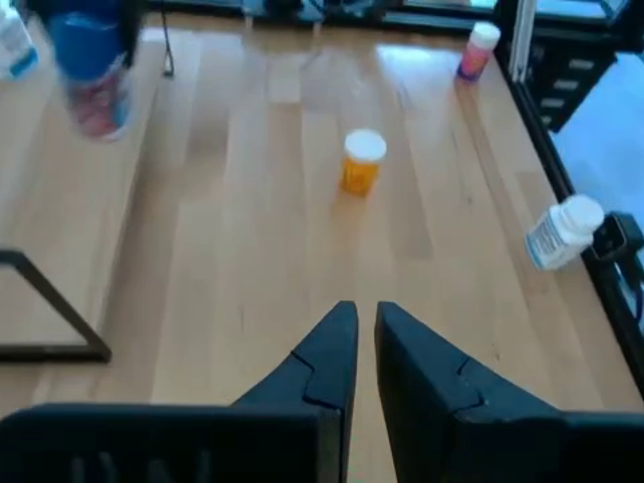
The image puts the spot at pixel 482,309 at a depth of 45.9cm.
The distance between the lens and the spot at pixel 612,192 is 146.5cm.
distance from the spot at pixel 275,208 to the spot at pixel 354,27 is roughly 42.2cm
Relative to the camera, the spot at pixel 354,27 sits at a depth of 74.6cm.
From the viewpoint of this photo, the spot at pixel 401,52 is 72.1cm away.
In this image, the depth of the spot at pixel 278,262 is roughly 46.6cm.
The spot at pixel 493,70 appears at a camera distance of 71.8cm.
